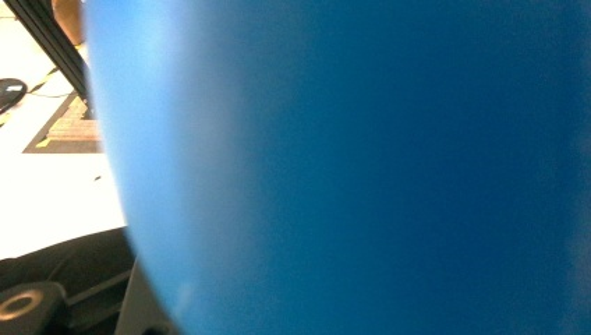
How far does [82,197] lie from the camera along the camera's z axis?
1.253 metres

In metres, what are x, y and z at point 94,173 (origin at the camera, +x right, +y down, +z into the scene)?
(-0.889, 0.030, 1.332)

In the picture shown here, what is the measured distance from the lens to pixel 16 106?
1.724 m

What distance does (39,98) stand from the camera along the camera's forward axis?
175.5 centimetres

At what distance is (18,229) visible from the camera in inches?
46.39

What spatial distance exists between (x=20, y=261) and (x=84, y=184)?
1.068 m

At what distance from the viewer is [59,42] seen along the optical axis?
1298mm

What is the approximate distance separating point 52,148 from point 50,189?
0.266 meters

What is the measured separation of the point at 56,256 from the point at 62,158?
1316mm

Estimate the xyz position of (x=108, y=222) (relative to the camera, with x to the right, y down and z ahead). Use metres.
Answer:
(-0.723, 0.215, 1.164)

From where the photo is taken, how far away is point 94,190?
1.272 m

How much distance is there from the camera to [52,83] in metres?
1.843

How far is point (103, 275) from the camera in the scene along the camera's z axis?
0.384 m

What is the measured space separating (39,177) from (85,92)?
445 millimetres

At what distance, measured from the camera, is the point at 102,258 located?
1.269ft

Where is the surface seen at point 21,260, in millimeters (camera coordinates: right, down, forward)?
(-351, 120, 387)
